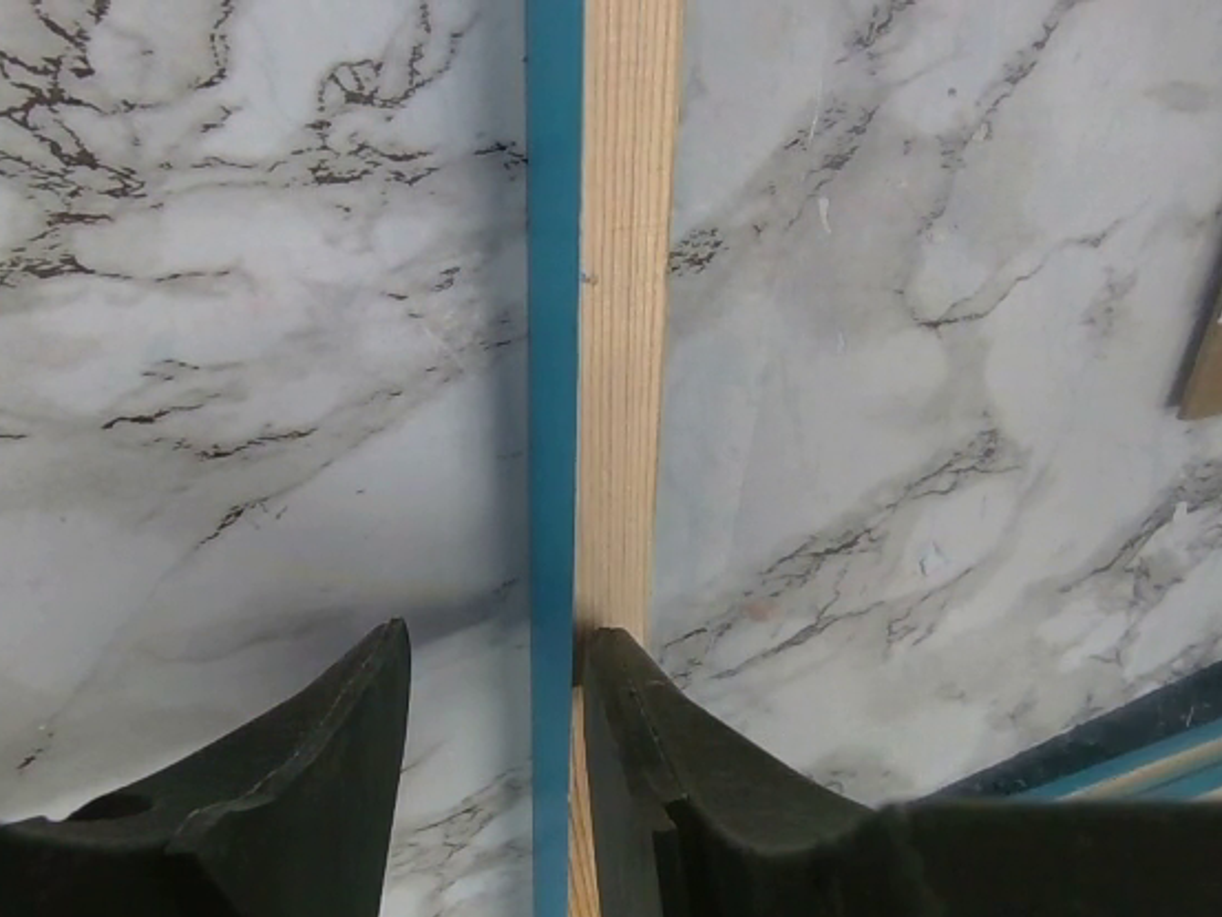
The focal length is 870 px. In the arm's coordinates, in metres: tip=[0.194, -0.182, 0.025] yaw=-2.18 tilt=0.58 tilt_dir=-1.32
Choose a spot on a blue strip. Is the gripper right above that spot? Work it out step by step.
Blue strip: pixel (560, 49)
Where the gripper would land: (471, 608)
Gap right in the picture: about 0.012 m
Gap up in the picture: about 0.091 m
Picture right, in the arm's axes = (cos(yaw), sin(yaw)) = (cos(-2.18), sin(-2.18)) = (-0.572, -0.820)
Picture up, in the arm's axes = (-sin(yaw), cos(yaw)) = (0.820, -0.572)
Move = gap right * picture right + gap up * picture up = 0.012 * (-0.572, -0.820) + 0.091 * (0.820, -0.572) = (0.068, -0.062) m
Target = tip + move = (0.194, -0.182) + (0.068, -0.062) = (0.262, -0.244) m
Length of the move = sqrt(0.068^2 + (-0.062)^2) = 0.092 m
Lined up (within 0.02 m)? 0.092 >= 0.02, so no
